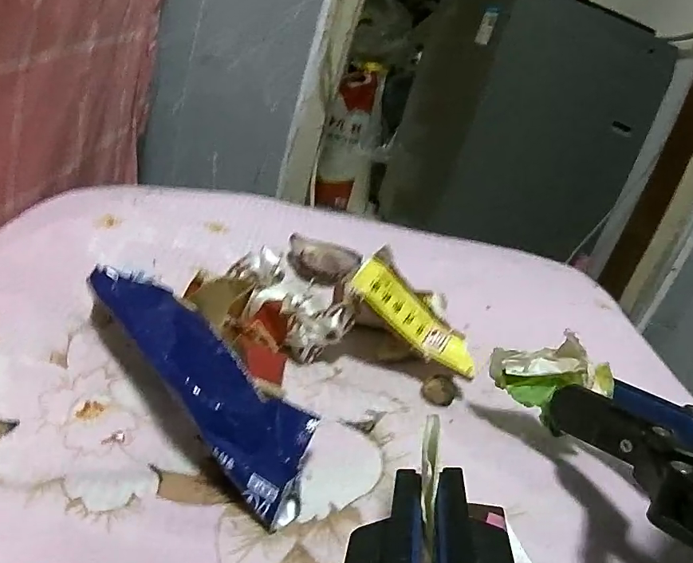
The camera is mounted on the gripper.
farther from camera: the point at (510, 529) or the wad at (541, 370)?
the wad at (541, 370)
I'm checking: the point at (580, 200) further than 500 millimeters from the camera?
yes
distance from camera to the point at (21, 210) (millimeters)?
~317 millimeters
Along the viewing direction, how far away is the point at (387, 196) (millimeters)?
~1558 millimeters
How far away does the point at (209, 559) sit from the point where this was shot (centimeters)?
~12.0 centimeters
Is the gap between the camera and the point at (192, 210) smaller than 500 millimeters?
yes
